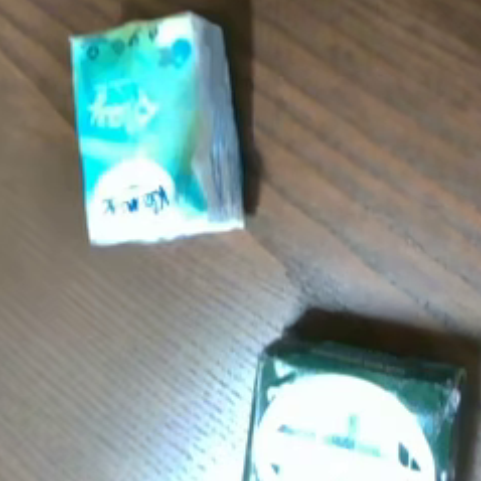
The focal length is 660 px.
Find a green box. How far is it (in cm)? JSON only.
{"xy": [353, 435], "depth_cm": 19.8}
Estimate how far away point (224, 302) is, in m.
0.242
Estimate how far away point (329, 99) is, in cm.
22.7
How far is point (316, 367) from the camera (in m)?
0.203
